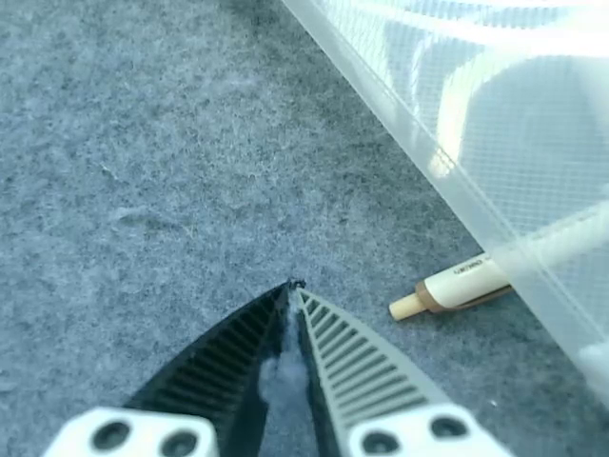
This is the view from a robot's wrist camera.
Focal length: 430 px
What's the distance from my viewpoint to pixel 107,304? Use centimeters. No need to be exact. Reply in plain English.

15 cm.

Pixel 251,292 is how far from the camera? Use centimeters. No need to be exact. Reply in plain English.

Its depth is about 15 cm.

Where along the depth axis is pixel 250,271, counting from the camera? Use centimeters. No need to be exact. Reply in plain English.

The camera is 15 cm from pixel 250,271.

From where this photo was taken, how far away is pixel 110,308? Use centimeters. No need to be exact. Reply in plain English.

Somewhere near 15 cm.

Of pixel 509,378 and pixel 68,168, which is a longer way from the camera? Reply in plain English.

It's pixel 68,168.

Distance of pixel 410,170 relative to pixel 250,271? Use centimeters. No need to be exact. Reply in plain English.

Approximately 6 cm.

